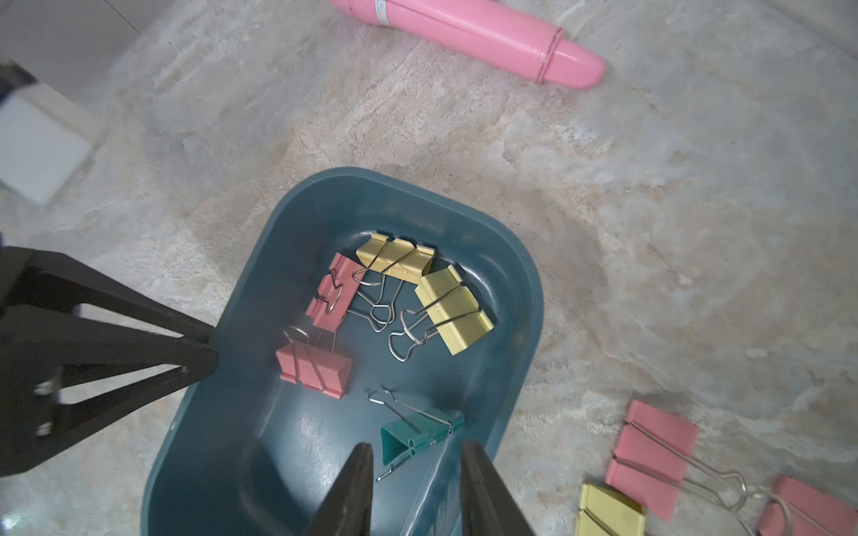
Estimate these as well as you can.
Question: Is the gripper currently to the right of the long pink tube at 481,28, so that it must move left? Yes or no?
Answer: No.

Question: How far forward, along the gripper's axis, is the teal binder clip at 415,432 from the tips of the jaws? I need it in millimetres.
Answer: 53 millimetres.

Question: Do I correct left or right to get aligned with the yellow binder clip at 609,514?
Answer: Right.

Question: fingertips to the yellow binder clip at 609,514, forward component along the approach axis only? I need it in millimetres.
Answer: 36 millimetres.

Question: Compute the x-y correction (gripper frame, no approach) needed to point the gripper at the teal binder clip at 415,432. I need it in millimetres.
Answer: Left by 1 millimetre, then down by 57 millimetres.

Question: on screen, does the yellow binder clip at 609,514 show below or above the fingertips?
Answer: The yellow binder clip at 609,514 appears below the fingertips in the image.

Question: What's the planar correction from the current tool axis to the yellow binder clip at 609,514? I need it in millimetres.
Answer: Right by 109 millimetres, then down by 97 millimetres.

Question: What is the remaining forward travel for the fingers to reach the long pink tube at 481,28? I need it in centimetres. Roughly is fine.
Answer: 21 centimetres.

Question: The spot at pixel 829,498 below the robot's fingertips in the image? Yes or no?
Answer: Yes.

